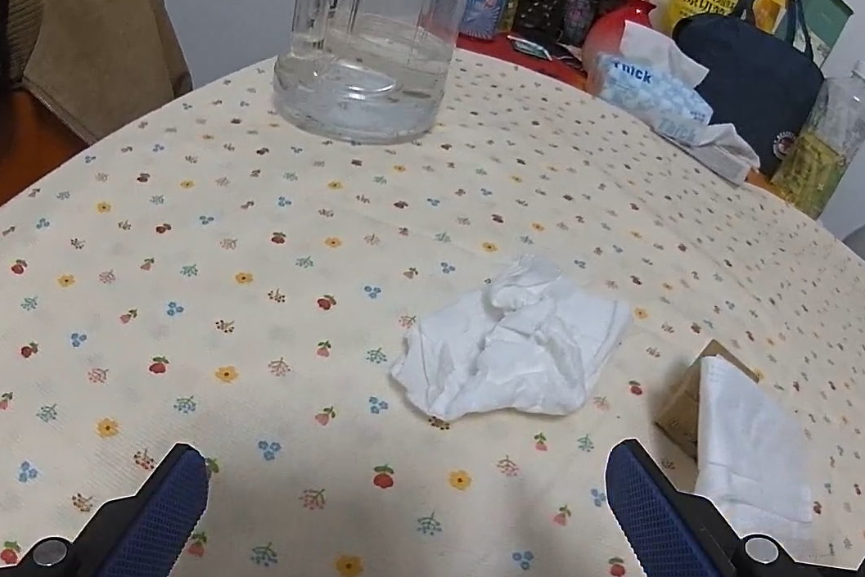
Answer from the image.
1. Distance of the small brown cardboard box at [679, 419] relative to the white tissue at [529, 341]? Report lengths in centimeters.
7.8
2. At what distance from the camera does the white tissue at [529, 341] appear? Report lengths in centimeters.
18.8
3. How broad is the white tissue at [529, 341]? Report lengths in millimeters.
68
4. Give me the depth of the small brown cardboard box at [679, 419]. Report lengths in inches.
7.4
